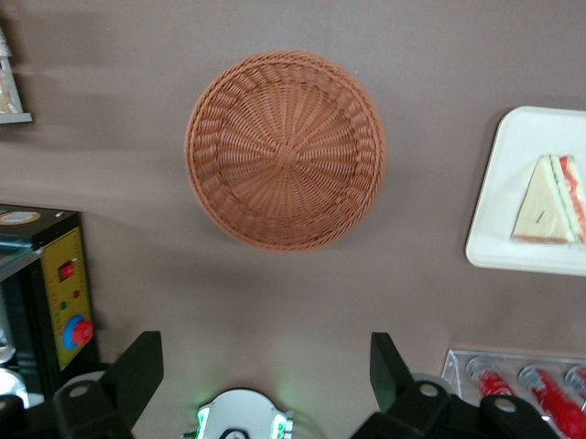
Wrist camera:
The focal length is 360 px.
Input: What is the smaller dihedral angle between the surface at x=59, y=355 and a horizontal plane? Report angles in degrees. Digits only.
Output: 80
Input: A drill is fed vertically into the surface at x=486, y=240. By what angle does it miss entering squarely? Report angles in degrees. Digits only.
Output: 1
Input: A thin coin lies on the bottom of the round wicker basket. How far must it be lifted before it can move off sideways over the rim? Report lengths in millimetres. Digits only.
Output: 43
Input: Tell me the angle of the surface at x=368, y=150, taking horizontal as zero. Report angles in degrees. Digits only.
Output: 56
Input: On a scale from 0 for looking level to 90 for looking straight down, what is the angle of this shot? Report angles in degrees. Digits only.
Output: 70
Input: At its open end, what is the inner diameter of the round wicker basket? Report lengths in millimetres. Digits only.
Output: 274
